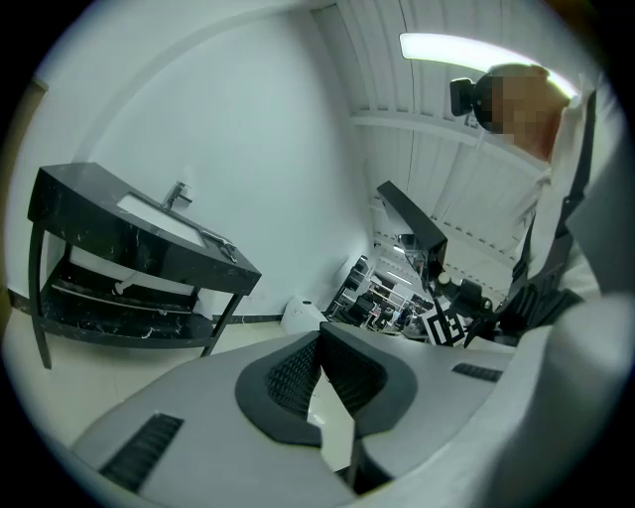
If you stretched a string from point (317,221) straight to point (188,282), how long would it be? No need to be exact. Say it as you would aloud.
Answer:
one hundred fifty centimetres
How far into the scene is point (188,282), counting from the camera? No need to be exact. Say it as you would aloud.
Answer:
forty-six centimetres
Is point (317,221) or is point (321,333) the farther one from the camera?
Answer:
point (317,221)
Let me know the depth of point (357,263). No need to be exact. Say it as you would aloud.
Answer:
two hundred eighty-seven centimetres
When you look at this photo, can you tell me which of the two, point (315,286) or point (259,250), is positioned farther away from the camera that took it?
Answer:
point (315,286)
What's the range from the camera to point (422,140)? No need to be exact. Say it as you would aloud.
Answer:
one hundred thirty-one centimetres
